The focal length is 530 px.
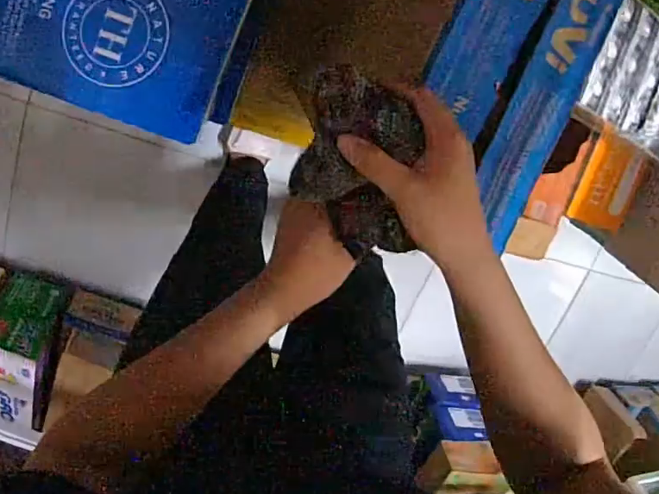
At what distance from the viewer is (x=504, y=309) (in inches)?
12.77

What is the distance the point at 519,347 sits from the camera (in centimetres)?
32.6

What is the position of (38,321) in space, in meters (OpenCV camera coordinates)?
(-0.571, 0.172, 0.943)

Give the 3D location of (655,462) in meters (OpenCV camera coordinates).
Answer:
(0.972, 0.702, 1.291)

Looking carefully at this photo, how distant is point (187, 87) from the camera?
1.622 ft

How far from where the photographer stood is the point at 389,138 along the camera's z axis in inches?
11.93

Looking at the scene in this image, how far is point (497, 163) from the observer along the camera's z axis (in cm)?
37.6

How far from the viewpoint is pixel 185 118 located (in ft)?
1.689

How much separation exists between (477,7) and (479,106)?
0.229 feet

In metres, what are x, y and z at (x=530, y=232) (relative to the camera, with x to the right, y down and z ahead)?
(0.282, -0.012, 0.710)

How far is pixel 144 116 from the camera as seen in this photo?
50.8 cm

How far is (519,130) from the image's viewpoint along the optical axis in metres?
0.368

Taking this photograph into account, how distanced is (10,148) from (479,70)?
41.62 inches

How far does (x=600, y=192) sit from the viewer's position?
0.718m
